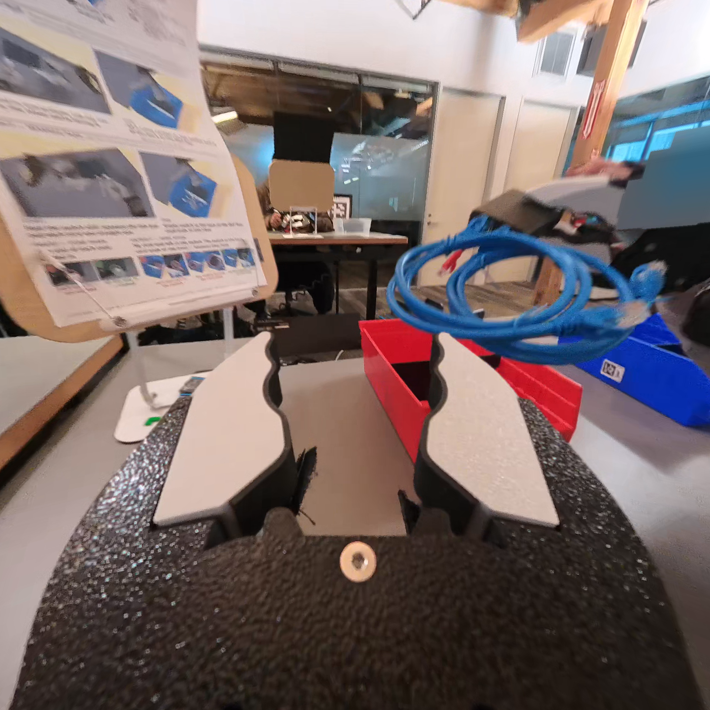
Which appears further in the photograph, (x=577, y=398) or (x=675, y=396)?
(x=675, y=396)

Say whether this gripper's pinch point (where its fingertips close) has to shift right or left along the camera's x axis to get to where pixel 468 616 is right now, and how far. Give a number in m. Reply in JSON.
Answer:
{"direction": "right", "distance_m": 0.016}

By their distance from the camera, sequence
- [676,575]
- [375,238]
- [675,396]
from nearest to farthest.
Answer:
[676,575] → [675,396] → [375,238]

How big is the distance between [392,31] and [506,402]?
15.298 feet

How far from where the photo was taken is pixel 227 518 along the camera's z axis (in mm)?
61

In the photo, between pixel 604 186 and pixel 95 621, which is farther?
pixel 604 186

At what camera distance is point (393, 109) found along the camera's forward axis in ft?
11.65

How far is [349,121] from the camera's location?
3.48 m

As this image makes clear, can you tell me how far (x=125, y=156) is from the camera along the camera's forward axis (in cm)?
36.7

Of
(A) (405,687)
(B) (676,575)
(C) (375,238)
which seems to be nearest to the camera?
(A) (405,687)

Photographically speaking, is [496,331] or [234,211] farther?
[234,211]

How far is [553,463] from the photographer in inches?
2.78

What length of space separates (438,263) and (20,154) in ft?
15.43

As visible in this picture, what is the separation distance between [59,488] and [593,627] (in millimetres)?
476

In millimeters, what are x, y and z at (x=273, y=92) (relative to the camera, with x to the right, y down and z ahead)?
(-878, -2813, 3194)

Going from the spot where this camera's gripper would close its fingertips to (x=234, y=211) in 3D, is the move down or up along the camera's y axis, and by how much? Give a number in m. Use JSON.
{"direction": "up", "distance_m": 0.221}

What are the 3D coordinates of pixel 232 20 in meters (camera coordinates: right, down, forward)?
(-1.154, -3.136, 2.796)

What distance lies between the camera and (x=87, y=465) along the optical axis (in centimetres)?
36.1

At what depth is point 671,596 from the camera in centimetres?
25.0

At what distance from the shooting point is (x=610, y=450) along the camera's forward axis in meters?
0.41

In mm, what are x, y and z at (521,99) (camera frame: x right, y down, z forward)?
(2155, -3310, 3862)

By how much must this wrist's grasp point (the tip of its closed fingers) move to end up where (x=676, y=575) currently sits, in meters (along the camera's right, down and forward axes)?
(0.286, 0.206, 0.122)

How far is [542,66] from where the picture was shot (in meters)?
3.76

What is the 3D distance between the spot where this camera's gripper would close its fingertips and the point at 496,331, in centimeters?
9.2

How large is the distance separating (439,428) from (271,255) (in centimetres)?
52.8

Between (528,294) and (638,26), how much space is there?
2.60m

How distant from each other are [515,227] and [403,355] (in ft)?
1.24
